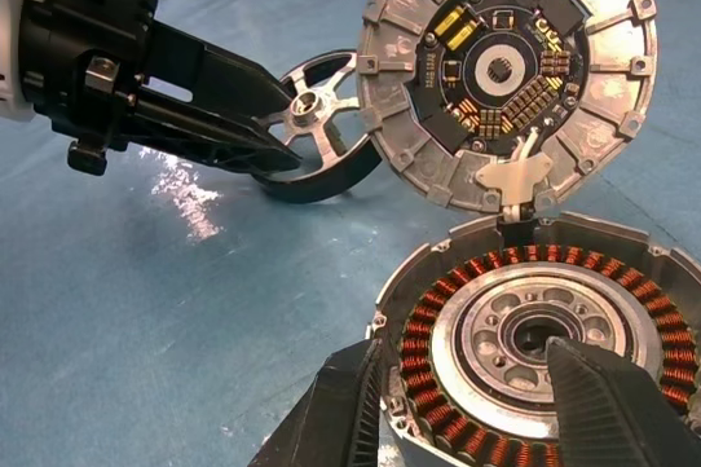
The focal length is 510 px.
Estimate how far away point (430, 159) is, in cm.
16.6
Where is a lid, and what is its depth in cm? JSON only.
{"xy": [501, 95], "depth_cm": 16.3}
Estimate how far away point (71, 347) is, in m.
0.20
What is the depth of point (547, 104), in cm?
16.0
